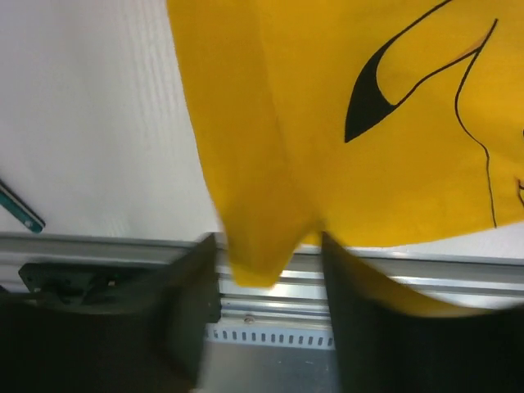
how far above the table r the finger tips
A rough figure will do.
~9cm
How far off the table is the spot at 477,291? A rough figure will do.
~0cm
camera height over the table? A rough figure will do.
~20cm
